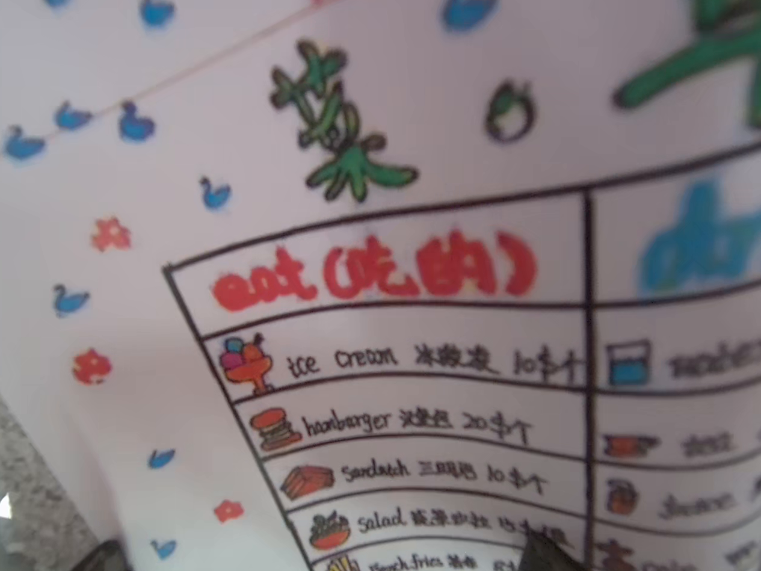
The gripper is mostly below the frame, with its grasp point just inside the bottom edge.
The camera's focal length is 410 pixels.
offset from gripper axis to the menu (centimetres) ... right: 0.8 / up: 6.6
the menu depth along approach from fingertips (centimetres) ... 0.9
